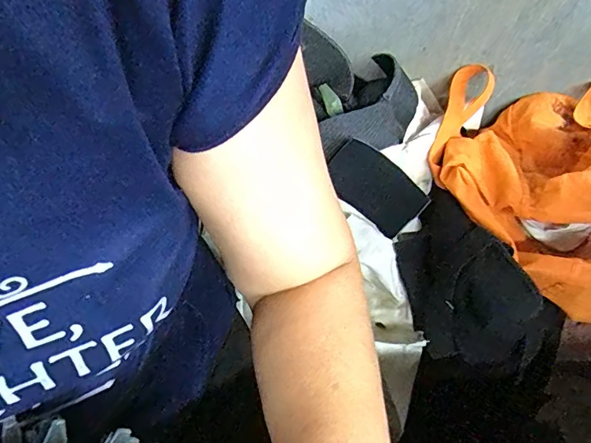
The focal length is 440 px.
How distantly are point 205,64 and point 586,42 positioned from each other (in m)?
0.572

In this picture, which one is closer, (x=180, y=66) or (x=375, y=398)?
(x=180, y=66)

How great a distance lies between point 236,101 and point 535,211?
420mm

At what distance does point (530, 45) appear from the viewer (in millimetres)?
558

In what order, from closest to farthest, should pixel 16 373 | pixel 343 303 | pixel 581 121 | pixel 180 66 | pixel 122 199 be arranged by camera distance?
1. pixel 180 66
2. pixel 122 199
3. pixel 16 373
4. pixel 343 303
5. pixel 581 121

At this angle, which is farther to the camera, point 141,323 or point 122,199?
point 141,323

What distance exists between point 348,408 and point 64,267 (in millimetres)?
156

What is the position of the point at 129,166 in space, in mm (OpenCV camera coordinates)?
(-68, -23, 181)

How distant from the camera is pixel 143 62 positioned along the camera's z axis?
156 mm

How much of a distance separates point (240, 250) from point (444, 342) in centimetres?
31.7

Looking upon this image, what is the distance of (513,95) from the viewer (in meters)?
0.612

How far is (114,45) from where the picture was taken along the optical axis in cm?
15.1

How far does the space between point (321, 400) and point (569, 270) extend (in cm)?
34.0

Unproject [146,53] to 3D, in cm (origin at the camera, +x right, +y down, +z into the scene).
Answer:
(-5.2, -5.9, 15.5)

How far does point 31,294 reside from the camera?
200mm

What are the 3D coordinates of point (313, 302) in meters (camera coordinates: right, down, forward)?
(0.011, 0.049, 0.267)

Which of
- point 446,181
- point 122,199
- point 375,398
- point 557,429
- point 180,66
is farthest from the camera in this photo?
point 557,429

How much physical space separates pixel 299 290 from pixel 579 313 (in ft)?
1.250

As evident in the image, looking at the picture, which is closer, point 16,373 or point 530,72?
point 16,373

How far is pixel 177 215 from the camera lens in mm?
218

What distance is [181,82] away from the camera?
166 millimetres

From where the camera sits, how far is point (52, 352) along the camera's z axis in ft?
0.720

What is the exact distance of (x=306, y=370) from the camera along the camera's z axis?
24.3 cm
